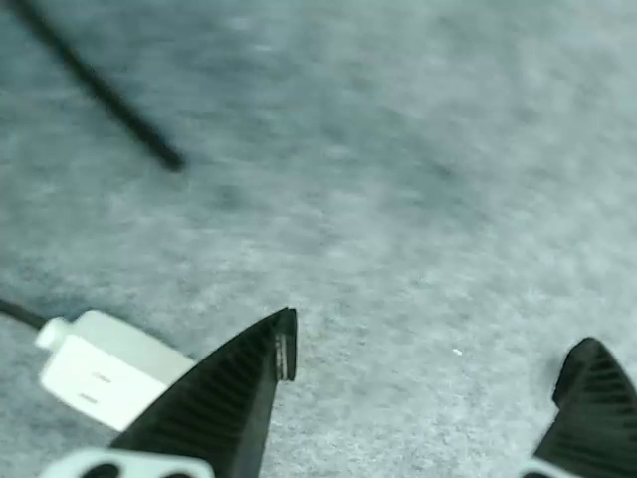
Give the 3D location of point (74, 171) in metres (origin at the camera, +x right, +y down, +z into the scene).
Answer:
(-0.077, -0.020, 0.136)

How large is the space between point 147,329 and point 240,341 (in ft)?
0.231

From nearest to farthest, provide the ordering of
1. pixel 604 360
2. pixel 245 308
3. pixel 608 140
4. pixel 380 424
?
1. pixel 604 360
2. pixel 608 140
3. pixel 245 308
4. pixel 380 424

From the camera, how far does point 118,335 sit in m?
0.157

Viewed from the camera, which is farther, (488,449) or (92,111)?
(488,449)

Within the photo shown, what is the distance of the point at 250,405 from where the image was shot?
0.091 m

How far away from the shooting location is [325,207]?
13.7cm

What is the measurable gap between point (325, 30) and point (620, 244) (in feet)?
0.360

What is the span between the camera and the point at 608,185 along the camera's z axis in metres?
0.132

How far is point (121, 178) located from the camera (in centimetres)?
13.6

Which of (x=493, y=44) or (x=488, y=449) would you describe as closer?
(x=493, y=44)

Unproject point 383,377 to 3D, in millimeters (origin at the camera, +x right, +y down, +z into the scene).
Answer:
(20, 52, 169)

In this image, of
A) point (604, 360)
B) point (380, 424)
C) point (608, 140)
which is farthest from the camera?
point (380, 424)

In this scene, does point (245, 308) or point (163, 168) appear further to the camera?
point (245, 308)

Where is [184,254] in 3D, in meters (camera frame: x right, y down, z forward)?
(-0.048, 0.005, 0.147)

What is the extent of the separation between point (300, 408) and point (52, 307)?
0.321 ft

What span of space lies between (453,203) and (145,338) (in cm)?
11.6

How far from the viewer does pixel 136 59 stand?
120 mm

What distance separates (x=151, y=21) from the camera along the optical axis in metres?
0.116

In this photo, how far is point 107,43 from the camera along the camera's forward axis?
0.389ft

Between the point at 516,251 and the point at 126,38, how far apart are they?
5.03 inches

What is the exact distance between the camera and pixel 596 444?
79 millimetres
